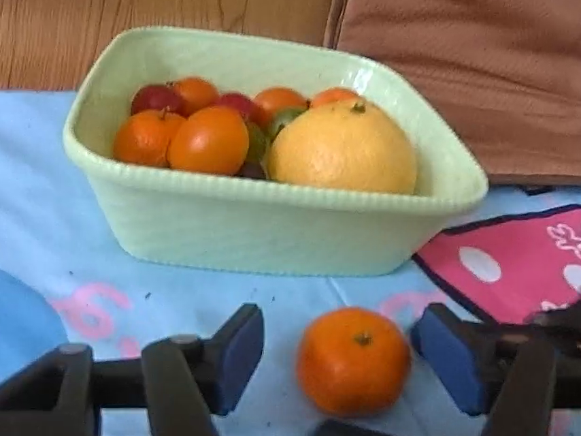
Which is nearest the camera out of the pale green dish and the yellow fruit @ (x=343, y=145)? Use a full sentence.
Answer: Comparing the pale green dish and the yellow fruit @ (x=343, y=145), the smaller distance from the camera belongs to the pale green dish.
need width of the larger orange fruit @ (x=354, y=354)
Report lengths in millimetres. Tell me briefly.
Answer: The width of the larger orange fruit @ (x=354, y=354) is 37 millimetres.
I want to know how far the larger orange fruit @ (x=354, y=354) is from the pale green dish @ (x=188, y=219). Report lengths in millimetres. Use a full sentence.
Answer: Going straight from the larger orange fruit @ (x=354, y=354) to the pale green dish @ (x=188, y=219) covers 75 millimetres.
